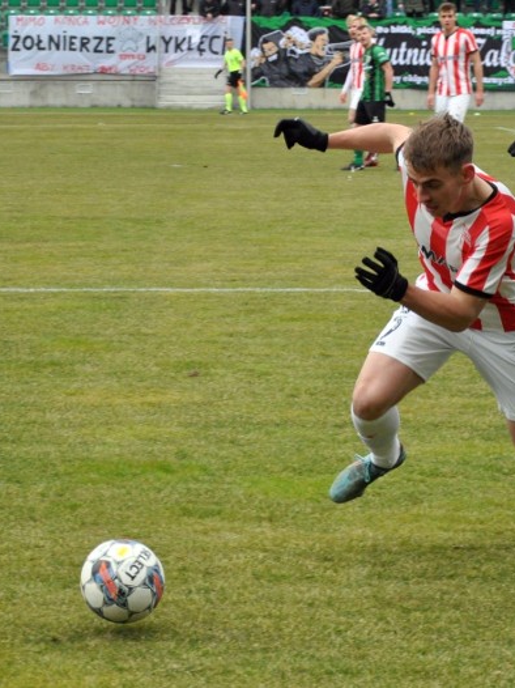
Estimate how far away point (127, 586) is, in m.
4.516
